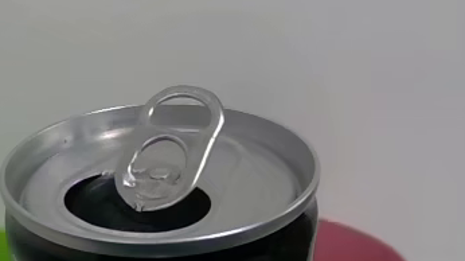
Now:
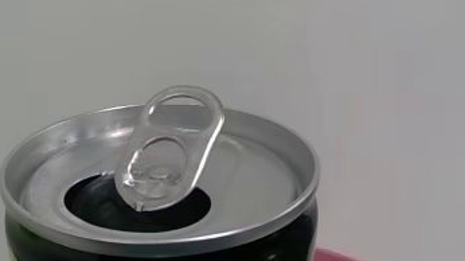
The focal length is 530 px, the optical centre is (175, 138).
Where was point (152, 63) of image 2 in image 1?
[207, 71]
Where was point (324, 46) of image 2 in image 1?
[332, 67]
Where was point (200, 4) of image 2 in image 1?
[244, 31]
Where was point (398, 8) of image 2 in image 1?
[391, 41]
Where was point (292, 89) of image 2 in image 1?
[306, 98]
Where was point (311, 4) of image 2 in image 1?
[323, 35]
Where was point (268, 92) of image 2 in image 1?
[288, 99]
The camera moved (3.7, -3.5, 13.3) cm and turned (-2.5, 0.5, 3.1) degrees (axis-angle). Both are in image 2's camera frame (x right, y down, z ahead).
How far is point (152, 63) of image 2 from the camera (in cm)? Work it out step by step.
Match in image 1: (207, 71)
Lens distortion: small
Corrected for the turn = (207, 71) rotated by (2.5, -0.5, -3.1) degrees = (198, 46)
Parallax in x = 198 - 152 = 46 px
Pixels from centre = 198 - 175 = 23 px
Depth = (focal length × move right - pixels from centre × move ahead) / parallax = (530 × 3.7 - 23 × 13.3) / 46 = (1961 - 305.9) / 46 = 1655.1 / 46 = 36.0 cm
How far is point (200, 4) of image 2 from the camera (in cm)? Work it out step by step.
Match in image 1: (244, 31)
Lens distortion: small
Corrected for the turn = (244, 31) rotated by (2.5, -0.5, -3.1) degrees = (233, 3)
Parallax in x = 233 - 200 = 33 px
Pixels from centre = 233 - 175 = 58 px
Depth = (focal length × move right - pixels from centre × move ahead) / parallax = (530 × 3.7 - 58 × 13.3) / 33 = (1961 - 771.4) / 33 = 1189.6 / 33 = 36.0 cm
